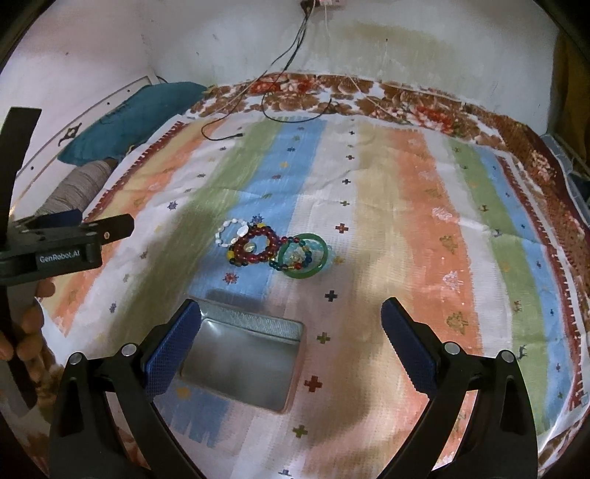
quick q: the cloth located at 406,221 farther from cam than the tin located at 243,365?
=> yes
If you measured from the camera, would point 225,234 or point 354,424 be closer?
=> point 354,424
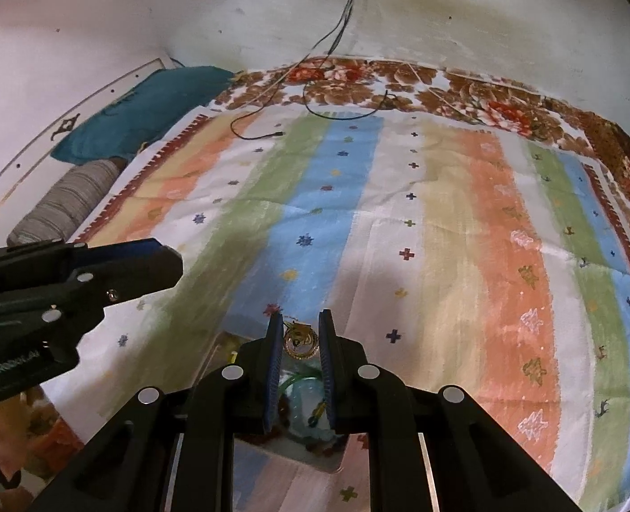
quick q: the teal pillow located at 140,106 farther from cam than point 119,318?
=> yes
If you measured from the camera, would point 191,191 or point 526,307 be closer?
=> point 526,307
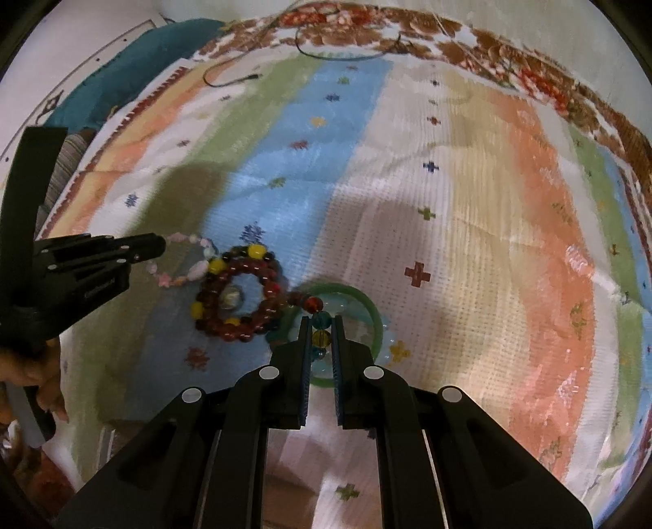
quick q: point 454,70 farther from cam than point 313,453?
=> yes
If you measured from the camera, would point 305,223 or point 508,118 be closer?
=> point 305,223
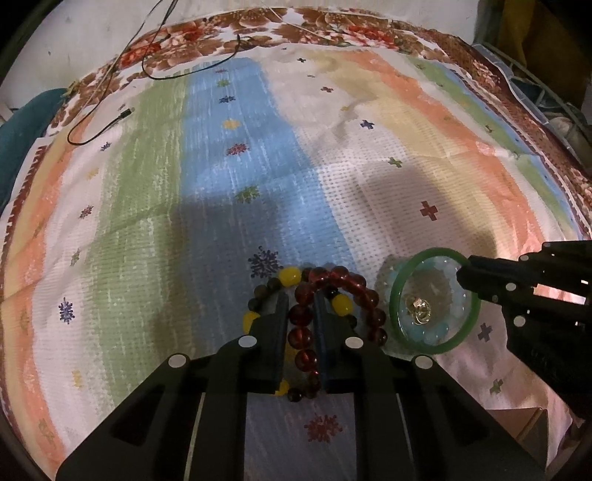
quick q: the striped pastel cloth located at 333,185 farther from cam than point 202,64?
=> no
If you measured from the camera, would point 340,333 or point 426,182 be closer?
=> point 340,333
